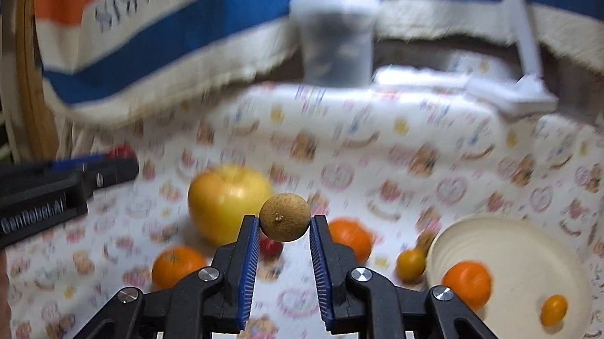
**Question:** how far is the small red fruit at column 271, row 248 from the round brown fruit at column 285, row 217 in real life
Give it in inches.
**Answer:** ~5.5 in

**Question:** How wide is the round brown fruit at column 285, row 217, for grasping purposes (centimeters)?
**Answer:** Maybe 2.3 cm.

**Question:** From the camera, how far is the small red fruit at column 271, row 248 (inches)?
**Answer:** Somewhere near 9.6 in.

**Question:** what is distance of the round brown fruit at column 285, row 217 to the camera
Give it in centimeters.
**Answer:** About 11.9 cm.

